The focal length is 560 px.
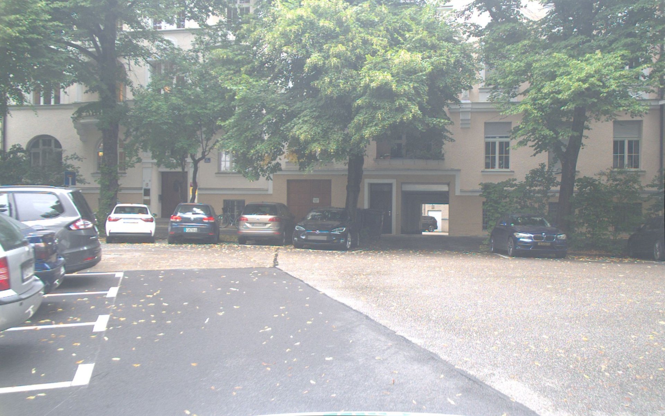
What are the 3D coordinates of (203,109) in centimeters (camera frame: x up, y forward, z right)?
(350, 2153, -519)

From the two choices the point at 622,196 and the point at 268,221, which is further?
the point at 622,196

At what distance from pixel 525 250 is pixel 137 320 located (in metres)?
13.5

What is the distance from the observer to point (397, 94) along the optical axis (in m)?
16.7

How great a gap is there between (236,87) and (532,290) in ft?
45.0

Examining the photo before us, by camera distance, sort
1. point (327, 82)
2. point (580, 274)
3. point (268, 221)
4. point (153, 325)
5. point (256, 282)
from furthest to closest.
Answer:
1. point (268, 221)
2. point (327, 82)
3. point (580, 274)
4. point (256, 282)
5. point (153, 325)

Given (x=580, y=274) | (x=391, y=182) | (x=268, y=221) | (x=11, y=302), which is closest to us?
(x=11, y=302)

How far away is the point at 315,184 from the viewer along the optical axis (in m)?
30.2

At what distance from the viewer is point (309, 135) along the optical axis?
57.7 feet

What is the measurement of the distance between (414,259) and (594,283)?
5.45 m

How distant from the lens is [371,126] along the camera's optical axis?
16.7 metres

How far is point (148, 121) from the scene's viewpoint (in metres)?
20.7

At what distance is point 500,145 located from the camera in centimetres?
3146

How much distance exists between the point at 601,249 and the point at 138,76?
24.8 meters

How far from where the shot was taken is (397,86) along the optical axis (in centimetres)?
1663

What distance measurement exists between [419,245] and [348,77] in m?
8.85

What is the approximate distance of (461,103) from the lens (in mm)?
28448

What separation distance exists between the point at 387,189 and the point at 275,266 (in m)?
18.7

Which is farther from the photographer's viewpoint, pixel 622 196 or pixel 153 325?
pixel 622 196

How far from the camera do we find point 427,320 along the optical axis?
23.8 ft

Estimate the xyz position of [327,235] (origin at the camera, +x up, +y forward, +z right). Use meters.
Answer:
(-0.96, 18.55, -0.36)

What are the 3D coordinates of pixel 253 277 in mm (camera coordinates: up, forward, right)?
(-1386, 11172, -1688)
